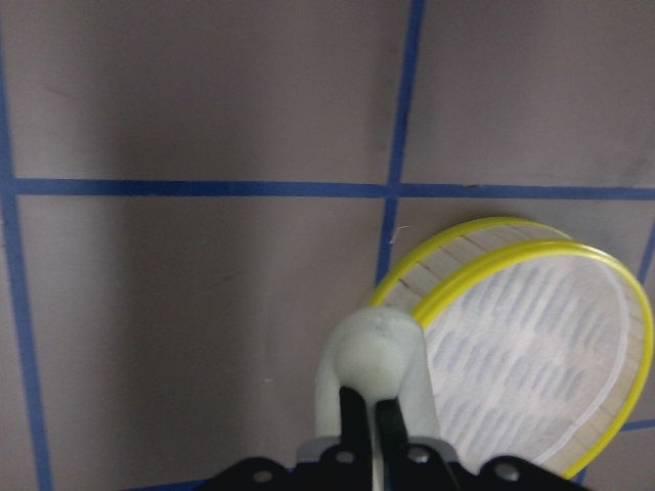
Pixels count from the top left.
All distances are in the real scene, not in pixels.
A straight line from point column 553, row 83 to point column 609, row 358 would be nine inches long.
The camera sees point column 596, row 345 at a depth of fifteen inches.
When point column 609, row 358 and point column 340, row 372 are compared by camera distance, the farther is point column 609, row 358.
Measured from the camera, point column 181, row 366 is thirteen inches away.
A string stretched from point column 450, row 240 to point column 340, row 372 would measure eight inches.
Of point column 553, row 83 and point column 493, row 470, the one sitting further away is point column 553, row 83.
